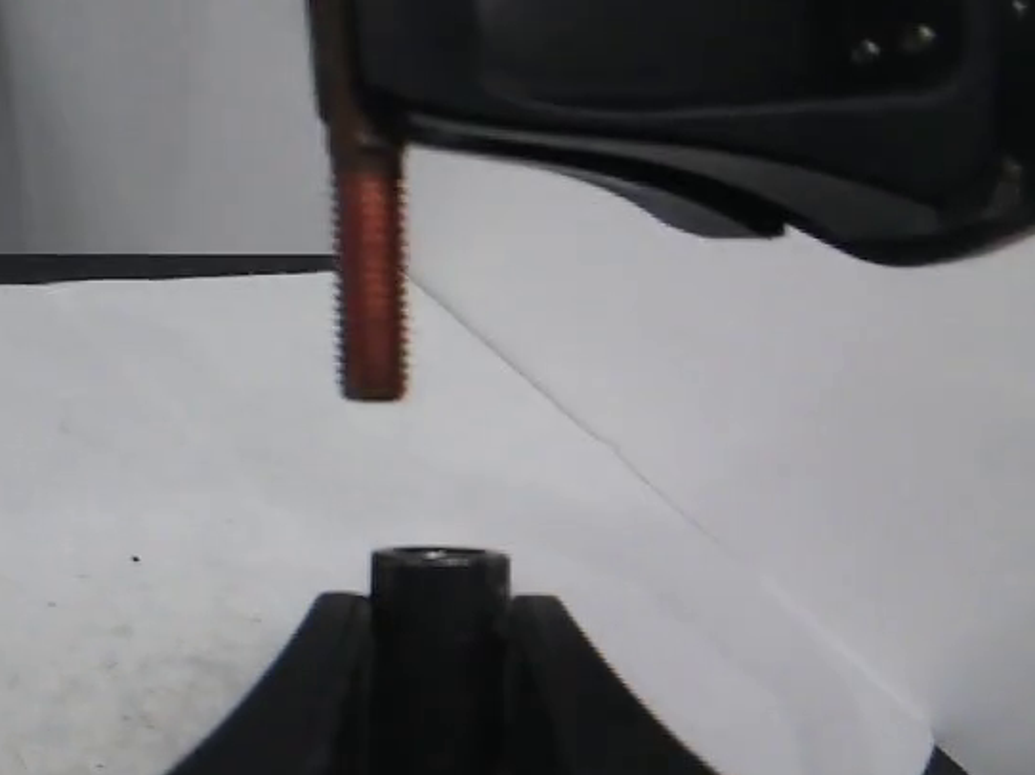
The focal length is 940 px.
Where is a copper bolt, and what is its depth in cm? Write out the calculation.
Position in the image: (369, 277)
Opposite edges: (368, 152), (374, 400)
Span in the image = sqrt((374 - 368)^2 + (400 - 152)^2) = 248 px
True span: about 2.9 cm
Distance from the camera = focal length * true span / span in the image = 940 * 2.9 / 248 = 11.0 cm
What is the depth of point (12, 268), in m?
0.622
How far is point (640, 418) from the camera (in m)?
0.814
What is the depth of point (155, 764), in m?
0.386
